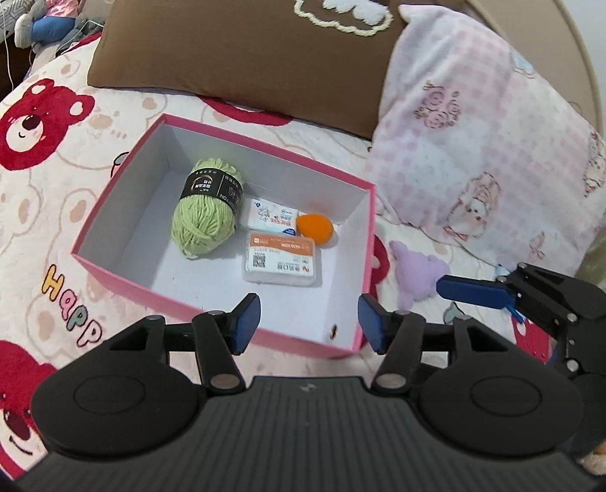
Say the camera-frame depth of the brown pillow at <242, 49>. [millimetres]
380 millimetres
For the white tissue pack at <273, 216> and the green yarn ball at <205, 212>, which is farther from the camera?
the white tissue pack
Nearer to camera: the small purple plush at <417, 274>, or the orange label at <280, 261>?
the orange label
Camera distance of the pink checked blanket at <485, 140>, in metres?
0.371 metres
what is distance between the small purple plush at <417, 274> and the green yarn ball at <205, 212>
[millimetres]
307 millimetres
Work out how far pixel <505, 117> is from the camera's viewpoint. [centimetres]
35.3 centimetres
